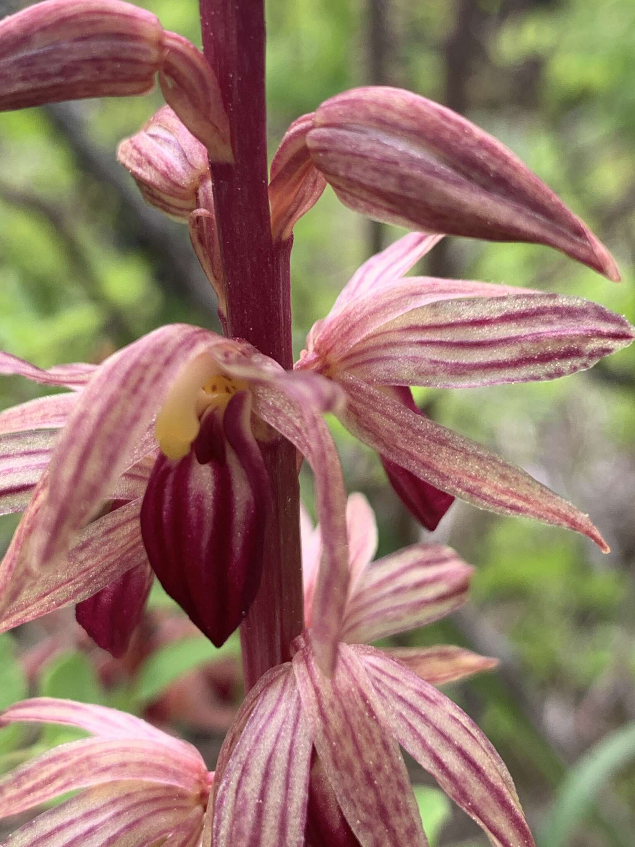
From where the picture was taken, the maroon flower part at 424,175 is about 6 cm away.
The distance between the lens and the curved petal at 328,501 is 6 cm.
